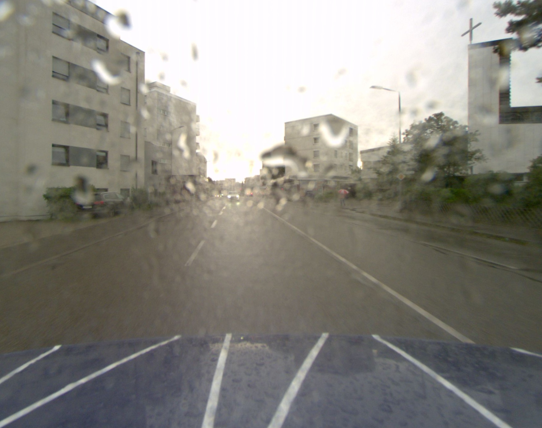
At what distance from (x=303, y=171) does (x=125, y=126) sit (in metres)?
44.0

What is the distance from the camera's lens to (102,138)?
19097 millimetres

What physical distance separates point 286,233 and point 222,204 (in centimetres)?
2161

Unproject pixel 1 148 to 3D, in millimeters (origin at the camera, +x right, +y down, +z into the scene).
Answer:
(-15825, -3790, 14365)

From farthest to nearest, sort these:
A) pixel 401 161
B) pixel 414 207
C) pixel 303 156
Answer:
1. pixel 303 156
2. pixel 401 161
3. pixel 414 207

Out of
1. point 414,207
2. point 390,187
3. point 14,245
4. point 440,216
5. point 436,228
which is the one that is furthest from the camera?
point 390,187

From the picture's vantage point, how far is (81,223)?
44.9ft

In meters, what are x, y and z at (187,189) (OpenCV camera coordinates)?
(-12.35, -3.51, 39.81)

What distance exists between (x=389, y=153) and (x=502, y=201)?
28131 millimetres

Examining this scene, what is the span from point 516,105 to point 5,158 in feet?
149

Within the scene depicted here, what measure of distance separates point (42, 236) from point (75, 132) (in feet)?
36.7

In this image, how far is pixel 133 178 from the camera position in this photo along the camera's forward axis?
23.0 meters

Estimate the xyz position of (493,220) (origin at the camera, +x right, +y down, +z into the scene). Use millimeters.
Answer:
(9433, 209, 14047)

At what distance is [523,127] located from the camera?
33.0m

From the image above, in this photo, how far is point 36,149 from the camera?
1525 centimetres

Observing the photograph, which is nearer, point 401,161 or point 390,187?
point 401,161

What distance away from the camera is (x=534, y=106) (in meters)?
32.4

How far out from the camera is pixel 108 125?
19534 millimetres

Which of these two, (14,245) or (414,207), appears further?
(414,207)

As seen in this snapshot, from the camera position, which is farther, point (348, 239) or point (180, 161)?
point (180, 161)

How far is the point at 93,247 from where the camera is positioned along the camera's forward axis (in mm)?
8084

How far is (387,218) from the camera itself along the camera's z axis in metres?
18.0

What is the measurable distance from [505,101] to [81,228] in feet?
136
